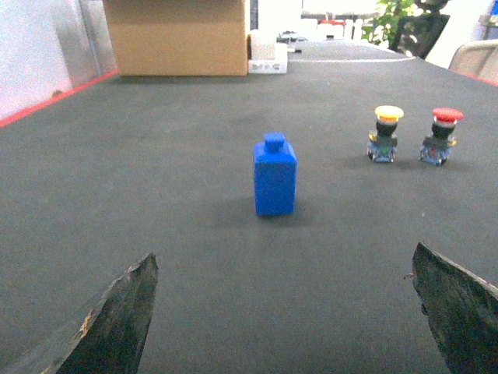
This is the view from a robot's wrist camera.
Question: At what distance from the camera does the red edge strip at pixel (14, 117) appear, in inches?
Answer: About 30.1in.

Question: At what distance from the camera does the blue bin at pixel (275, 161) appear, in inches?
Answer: About 13.4in.

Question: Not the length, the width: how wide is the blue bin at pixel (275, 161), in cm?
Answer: About 4.6cm.

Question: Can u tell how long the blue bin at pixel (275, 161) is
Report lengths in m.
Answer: About 0.096m.

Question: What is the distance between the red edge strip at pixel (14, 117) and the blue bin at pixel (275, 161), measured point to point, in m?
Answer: About 0.755m.

